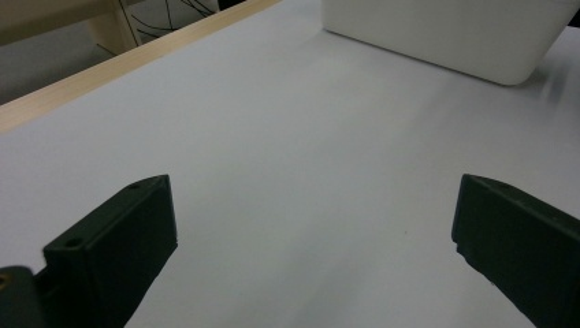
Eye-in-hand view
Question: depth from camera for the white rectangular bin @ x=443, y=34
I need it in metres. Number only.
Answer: 0.324

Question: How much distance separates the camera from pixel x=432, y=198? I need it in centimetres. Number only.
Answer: 22.9

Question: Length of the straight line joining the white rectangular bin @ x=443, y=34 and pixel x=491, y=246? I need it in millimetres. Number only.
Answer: 318

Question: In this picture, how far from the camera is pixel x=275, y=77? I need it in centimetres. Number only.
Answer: 35.1

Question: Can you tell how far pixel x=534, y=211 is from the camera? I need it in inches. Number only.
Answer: 2.6

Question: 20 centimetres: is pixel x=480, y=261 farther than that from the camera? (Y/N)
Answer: N

